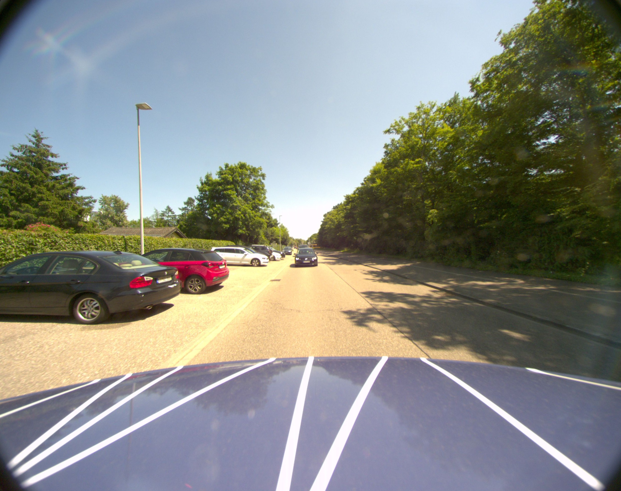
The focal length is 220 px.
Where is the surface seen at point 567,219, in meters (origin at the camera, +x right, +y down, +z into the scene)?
(10.21, -1.13, 8.69)

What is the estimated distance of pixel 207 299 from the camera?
7087 mm

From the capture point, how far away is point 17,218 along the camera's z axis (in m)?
18.3

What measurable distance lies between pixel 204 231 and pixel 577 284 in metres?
37.3

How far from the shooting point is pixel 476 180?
458 inches

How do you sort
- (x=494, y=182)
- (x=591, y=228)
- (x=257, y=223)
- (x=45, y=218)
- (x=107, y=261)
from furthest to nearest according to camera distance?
(x=257, y=223) → (x=45, y=218) → (x=494, y=182) → (x=591, y=228) → (x=107, y=261)

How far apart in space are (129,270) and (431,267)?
13993 millimetres

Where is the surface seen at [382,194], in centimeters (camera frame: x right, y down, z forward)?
(794, -601, 2463)

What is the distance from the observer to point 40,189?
1820 cm

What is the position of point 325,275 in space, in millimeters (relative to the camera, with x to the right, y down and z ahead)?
(700, 1425, 11190)

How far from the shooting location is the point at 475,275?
9682 mm

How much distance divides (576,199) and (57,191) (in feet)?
121

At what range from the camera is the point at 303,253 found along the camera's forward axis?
19541 millimetres

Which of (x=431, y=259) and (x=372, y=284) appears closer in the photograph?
(x=372, y=284)

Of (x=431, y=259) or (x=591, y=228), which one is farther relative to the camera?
(x=431, y=259)

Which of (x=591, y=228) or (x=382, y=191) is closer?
(x=591, y=228)

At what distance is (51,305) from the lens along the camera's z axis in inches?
162

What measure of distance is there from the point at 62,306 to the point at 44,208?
77.4 feet

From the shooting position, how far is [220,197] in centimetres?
3491

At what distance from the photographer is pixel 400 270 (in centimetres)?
1278

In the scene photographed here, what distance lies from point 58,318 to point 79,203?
87.1ft

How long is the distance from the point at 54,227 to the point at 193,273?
20733mm

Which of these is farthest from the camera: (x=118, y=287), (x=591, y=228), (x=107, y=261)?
(x=591, y=228)
